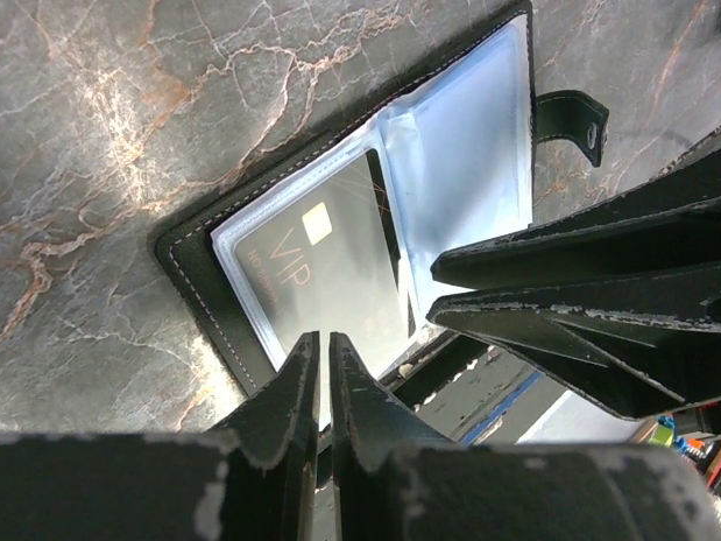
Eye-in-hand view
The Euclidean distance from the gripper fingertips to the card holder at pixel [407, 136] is 6.9 centimeters.
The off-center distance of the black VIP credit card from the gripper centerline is 0.2 centimeters to the left.
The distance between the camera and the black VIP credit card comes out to 15.2 centimeters.
